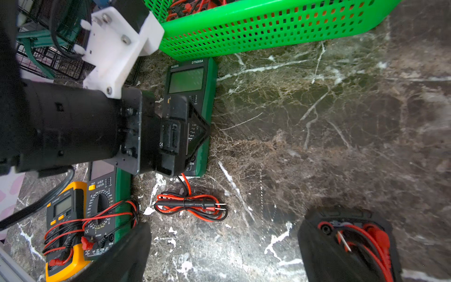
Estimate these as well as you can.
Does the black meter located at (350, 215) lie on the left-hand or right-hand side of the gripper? right
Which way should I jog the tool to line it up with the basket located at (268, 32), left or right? right
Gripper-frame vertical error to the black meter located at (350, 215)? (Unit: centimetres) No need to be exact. down: 3 cm
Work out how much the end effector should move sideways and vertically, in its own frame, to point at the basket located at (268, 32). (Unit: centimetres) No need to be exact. right: 5 cm, up: 11 cm
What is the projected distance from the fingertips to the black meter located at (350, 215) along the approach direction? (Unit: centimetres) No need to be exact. 4 cm
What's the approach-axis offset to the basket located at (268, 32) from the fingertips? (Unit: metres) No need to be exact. 0.16 m
